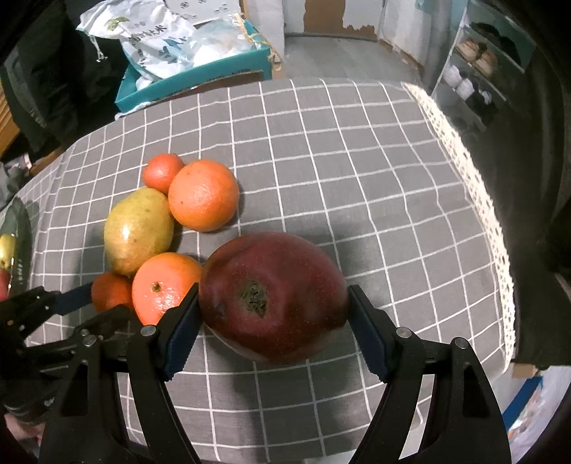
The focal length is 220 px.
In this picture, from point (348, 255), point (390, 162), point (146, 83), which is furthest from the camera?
point (146, 83)

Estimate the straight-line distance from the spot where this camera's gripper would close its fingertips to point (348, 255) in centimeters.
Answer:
8.2

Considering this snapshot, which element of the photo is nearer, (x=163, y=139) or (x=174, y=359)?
(x=174, y=359)

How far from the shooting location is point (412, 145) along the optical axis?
0.207m

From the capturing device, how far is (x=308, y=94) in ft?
0.758

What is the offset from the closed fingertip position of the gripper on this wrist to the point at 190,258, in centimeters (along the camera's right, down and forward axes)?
(-6.5, -1.6, 2.5)

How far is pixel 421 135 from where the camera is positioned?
0.676 ft

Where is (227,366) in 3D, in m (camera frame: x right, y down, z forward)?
(-0.039, 0.107, 0.148)

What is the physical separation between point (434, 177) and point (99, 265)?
38.0 cm

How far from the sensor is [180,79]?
334mm

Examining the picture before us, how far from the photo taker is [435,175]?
18.6 centimetres

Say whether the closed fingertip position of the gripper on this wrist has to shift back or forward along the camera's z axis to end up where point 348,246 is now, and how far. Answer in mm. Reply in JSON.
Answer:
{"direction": "forward", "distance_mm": 55}

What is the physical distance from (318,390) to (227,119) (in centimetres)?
28.8

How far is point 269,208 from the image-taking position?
0.205 meters

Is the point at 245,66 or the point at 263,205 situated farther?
the point at 245,66

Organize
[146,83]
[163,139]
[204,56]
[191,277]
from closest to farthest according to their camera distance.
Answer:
[191,277] → [163,139] → [204,56] → [146,83]

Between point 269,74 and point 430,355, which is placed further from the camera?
point 269,74

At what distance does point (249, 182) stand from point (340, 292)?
155mm

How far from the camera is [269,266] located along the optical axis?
83mm

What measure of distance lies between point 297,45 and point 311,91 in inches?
49.84

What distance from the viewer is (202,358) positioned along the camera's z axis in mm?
152

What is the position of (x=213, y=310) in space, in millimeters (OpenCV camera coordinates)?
(-26, 33, 85)

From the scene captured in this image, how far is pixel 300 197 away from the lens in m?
0.206

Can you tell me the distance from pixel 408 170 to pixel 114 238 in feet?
0.926

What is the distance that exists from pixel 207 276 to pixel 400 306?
15.9cm

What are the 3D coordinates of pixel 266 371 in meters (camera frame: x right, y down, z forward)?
(-0.008, 0.109, 0.146)

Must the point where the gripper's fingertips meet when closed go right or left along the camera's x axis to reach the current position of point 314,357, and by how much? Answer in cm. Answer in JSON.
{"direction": "right", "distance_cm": 2.9}
